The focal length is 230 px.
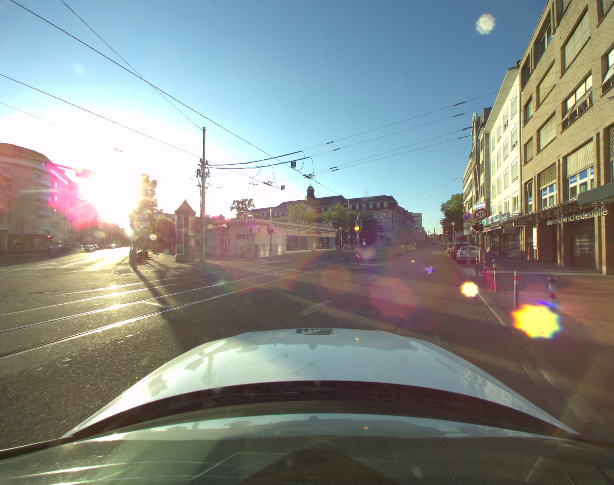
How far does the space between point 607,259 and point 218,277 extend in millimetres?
16644

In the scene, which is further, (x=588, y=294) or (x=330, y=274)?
(x=330, y=274)

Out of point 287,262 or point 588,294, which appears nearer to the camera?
point 588,294

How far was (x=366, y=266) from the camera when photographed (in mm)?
13721

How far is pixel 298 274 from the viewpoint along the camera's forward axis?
10.2 m

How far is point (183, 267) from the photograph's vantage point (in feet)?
45.4

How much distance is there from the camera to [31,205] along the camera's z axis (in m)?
46.0

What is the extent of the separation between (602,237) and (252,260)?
1950 centimetres

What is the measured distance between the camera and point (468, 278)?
9576 millimetres

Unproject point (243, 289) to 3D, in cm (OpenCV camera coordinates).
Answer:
(-206, 145, 702)

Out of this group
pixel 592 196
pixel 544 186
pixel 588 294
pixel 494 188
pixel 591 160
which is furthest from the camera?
pixel 494 188

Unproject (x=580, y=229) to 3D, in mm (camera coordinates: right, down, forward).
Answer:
(15114, -643, 12880)

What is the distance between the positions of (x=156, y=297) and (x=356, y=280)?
20.9ft

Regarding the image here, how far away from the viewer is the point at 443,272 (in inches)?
438

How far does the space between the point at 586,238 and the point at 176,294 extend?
747 inches

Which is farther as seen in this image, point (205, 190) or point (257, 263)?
point (205, 190)

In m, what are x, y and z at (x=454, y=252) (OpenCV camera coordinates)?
(13.47, 1.06, 21.67)

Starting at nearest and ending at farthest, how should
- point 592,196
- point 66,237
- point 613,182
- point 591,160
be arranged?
point 613,182 < point 592,196 < point 591,160 < point 66,237

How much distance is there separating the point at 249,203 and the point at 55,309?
40812 millimetres

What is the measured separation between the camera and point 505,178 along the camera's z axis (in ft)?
80.9

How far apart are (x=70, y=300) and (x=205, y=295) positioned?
10.6 ft

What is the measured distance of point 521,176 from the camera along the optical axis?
19.6 meters

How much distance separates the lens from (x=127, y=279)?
9.42 m
